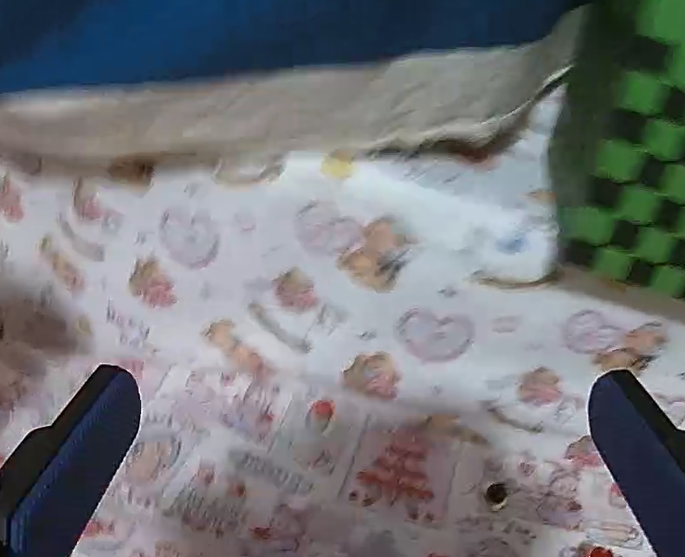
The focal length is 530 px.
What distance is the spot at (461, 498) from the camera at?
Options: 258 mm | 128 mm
258 mm
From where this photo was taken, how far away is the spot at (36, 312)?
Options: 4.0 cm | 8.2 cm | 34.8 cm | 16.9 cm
34.8 cm
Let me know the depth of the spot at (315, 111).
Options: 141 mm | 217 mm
217 mm
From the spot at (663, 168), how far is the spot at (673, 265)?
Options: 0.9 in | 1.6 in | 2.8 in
1.6 in
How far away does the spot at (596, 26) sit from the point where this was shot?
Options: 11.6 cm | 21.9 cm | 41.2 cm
21.9 cm
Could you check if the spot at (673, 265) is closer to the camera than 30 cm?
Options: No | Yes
Yes
